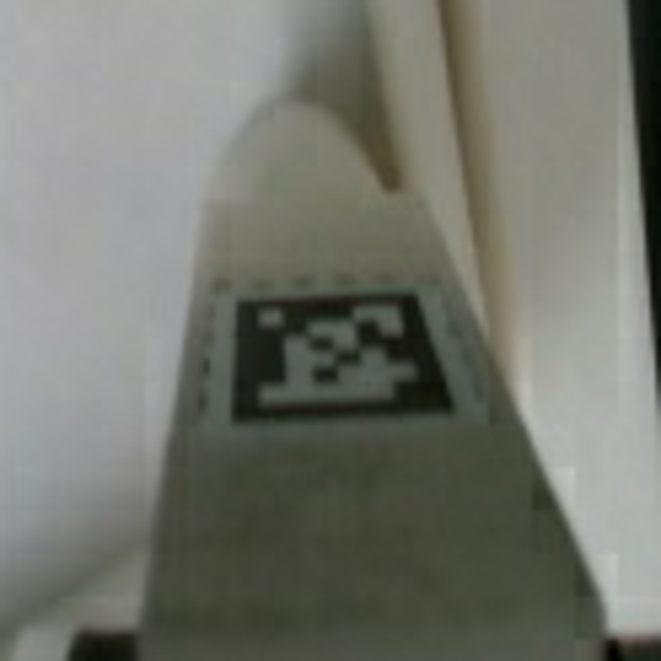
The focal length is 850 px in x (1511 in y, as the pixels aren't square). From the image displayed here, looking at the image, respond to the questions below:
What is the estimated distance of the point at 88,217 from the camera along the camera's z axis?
0.144 metres

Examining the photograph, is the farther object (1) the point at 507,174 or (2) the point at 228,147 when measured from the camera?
(2) the point at 228,147

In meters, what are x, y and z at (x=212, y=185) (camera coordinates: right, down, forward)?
(-0.021, -0.014, 0.146)

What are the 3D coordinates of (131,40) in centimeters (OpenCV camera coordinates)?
(-3.3, -2.7, 14.0)

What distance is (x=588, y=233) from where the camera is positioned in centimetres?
12.8

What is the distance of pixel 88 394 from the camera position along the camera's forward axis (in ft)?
0.494

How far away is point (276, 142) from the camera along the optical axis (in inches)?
5.51

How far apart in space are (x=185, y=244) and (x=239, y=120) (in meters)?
0.016

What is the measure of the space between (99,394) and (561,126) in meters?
0.083

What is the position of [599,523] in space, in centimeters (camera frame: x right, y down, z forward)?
(4.2, 1.7, 13.8)

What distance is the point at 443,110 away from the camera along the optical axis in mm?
121

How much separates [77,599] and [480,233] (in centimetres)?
8.4

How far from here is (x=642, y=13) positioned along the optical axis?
0.493ft

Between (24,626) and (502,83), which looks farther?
(24,626)

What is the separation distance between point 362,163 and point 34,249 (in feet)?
0.188

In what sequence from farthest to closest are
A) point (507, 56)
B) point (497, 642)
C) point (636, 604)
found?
1. point (636, 604)
2. point (507, 56)
3. point (497, 642)

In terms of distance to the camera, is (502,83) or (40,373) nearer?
(502,83)

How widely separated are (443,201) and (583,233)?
0.021m

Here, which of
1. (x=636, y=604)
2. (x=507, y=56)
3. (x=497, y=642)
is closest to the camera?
(x=497, y=642)

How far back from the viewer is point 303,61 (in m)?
0.143

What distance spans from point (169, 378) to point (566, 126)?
0.072 metres

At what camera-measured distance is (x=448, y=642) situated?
0.060 meters

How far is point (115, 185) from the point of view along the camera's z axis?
144 millimetres
